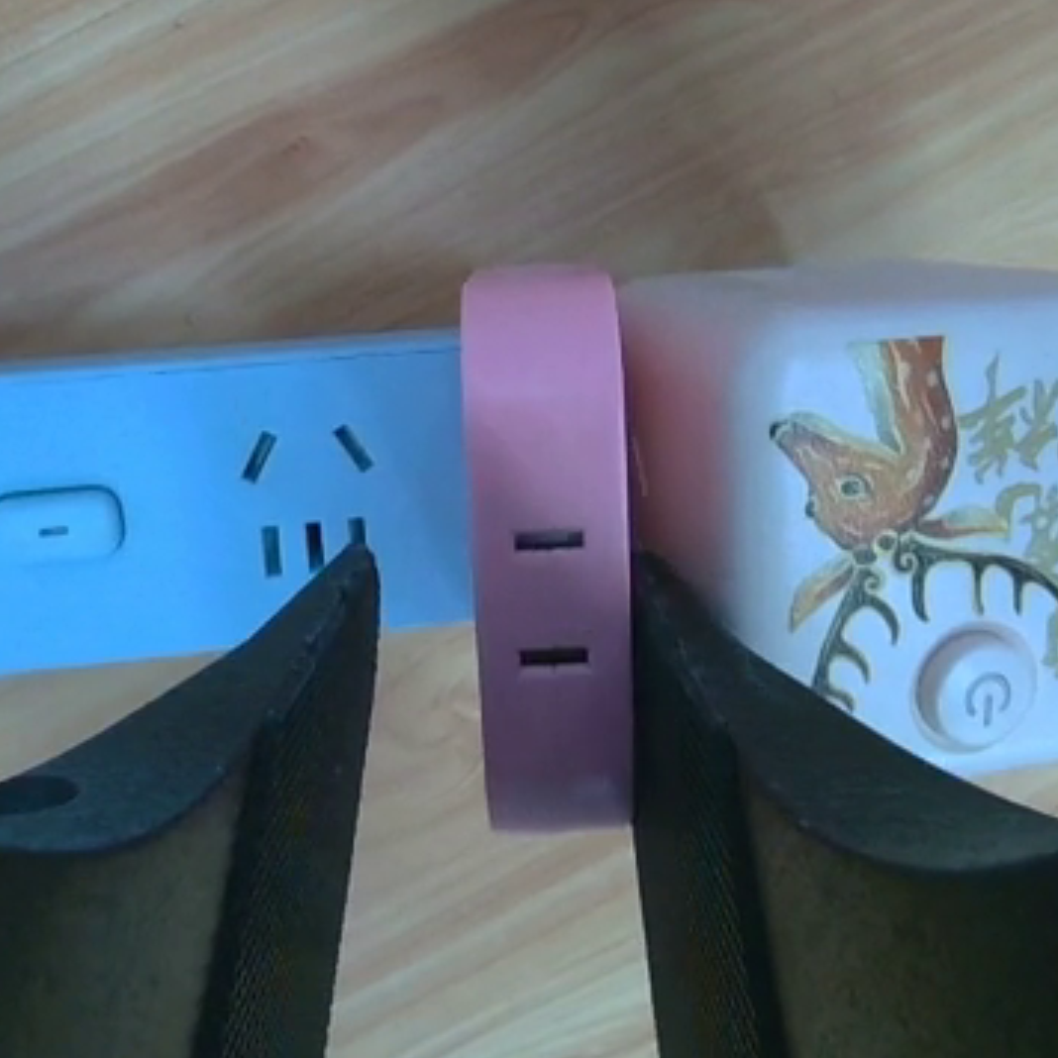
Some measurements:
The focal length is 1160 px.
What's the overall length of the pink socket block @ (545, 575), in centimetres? approximately 6.0 cm
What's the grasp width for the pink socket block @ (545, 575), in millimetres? approximately 16 mm
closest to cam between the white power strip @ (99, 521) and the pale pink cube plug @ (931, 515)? the pale pink cube plug
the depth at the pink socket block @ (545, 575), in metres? approximately 0.117 m
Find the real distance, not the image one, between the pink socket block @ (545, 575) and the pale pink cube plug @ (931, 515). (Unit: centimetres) approximately 4.2 cm
